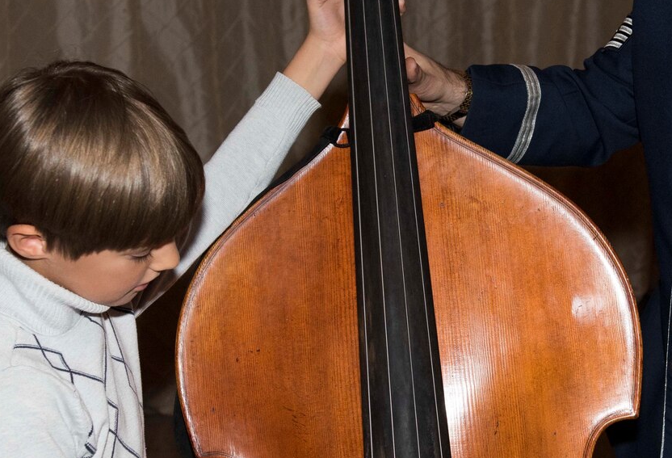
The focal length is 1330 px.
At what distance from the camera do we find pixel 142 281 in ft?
3.79

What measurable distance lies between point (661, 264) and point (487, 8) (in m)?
1.66

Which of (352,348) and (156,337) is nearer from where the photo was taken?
(352,348)

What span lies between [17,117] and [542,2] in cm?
215

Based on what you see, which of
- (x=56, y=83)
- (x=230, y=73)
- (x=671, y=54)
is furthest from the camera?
(x=230, y=73)

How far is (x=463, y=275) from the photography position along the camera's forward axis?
1.26 m

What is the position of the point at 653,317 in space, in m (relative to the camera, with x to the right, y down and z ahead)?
(0.37, 0.10, 1.52)

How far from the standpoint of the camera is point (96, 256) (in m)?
1.11

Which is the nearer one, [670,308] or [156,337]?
[670,308]

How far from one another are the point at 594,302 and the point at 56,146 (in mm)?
504

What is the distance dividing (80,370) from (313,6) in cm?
48

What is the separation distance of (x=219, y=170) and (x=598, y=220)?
188 centimetres

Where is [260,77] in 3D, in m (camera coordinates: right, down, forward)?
(-0.16, -0.33, 2.98)

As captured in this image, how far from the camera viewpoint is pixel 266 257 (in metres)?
1.25

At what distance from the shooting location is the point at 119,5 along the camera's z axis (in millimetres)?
2791

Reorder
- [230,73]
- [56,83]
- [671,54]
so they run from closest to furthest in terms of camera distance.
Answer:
[56,83]
[671,54]
[230,73]

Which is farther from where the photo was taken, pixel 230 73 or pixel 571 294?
pixel 230 73

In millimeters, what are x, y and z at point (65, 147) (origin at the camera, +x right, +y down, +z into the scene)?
(-212, -64, 1077)

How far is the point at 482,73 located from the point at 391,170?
0.32 m

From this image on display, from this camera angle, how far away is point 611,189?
3.13 meters

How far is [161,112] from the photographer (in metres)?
1.14

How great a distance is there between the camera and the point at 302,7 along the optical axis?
9.75 feet

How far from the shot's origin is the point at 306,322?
4.06ft
